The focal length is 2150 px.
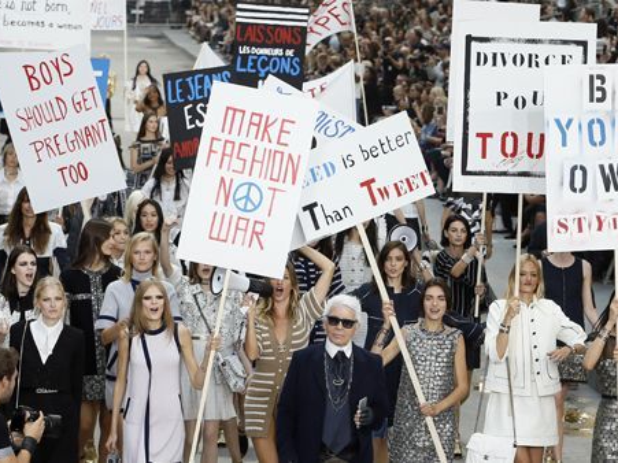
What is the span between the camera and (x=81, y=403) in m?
13.6

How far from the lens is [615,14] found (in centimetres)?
3224

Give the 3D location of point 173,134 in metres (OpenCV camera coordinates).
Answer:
(-1.07, -0.77, 17.00)

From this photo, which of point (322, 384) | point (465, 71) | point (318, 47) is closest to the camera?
point (322, 384)

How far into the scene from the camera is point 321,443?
39.8 feet

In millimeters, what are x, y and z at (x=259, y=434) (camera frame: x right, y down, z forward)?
(-314, 1294, 13661)

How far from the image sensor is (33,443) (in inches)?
427

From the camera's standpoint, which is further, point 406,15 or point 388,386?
point 406,15

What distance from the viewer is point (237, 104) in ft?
40.1

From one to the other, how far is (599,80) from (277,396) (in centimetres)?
289

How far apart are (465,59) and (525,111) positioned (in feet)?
1.82

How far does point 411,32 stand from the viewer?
41307 mm

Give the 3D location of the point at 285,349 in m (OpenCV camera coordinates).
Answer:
(-0.15, 0.76, 13.79)

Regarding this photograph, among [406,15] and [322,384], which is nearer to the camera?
[322,384]

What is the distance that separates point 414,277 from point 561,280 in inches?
52.8

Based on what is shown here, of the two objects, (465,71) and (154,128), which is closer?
(465,71)

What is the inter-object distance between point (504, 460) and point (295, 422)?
3.98ft

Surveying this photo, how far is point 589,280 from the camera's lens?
15674 mm

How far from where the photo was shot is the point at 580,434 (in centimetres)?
1628

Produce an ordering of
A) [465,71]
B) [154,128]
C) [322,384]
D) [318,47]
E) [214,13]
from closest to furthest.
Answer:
1. [322,384]
2. [465,71]
3. [154,128]
4. [318,47]
5. [214,13]

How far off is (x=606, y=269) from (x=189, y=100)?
671cm

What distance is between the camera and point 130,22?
78.8 metres

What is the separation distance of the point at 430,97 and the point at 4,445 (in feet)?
68.6
